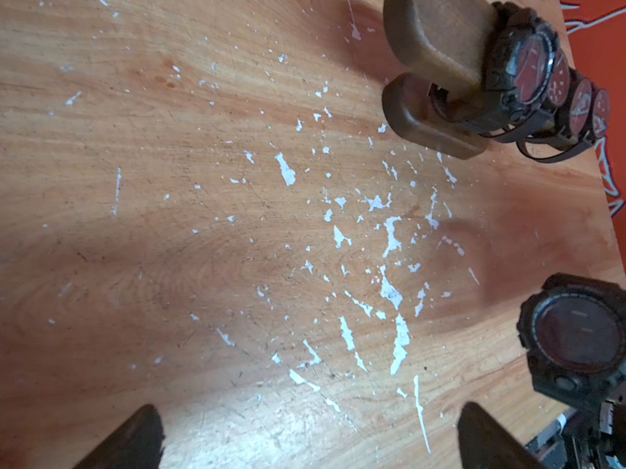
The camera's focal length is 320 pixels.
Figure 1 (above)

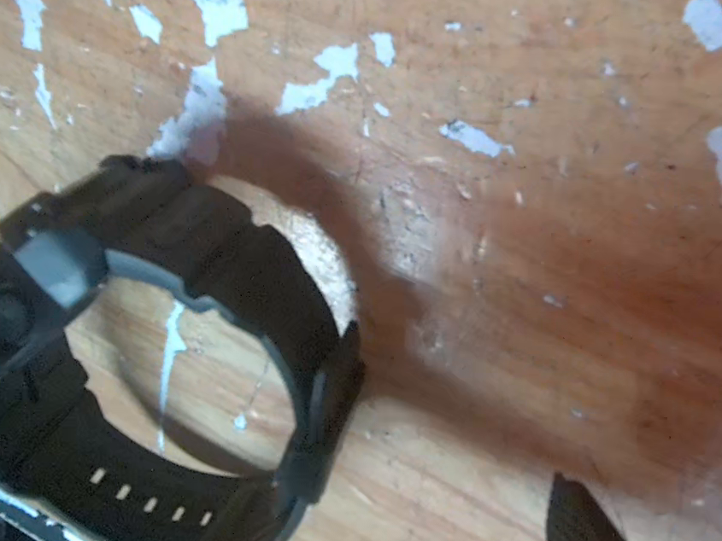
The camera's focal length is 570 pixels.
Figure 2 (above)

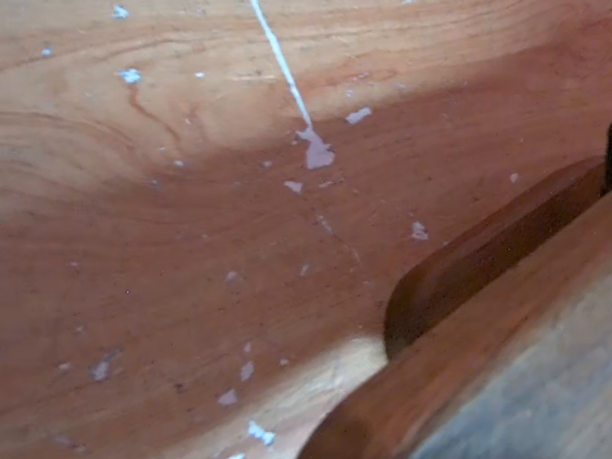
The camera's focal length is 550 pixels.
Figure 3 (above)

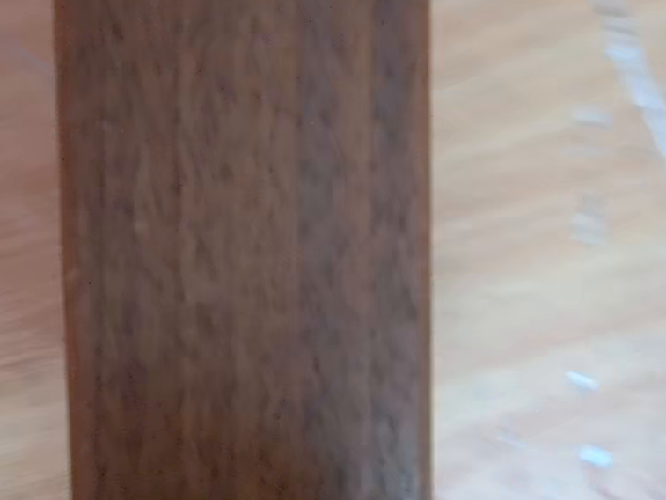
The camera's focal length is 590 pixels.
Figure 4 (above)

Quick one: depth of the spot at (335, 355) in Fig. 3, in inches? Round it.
7 inches
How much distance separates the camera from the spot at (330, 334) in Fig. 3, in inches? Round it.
7 inches
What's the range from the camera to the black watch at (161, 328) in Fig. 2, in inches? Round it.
6 inches
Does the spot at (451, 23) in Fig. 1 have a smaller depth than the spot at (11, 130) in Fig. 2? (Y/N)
N
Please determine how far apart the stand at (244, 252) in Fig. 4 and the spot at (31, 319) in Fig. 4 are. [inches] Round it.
4 inches
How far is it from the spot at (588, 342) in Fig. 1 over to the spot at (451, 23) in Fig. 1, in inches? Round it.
7 inches
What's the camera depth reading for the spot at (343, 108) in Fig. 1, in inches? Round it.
9 inches
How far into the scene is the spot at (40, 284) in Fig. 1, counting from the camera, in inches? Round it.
5 inches
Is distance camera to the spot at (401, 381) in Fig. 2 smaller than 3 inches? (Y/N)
N
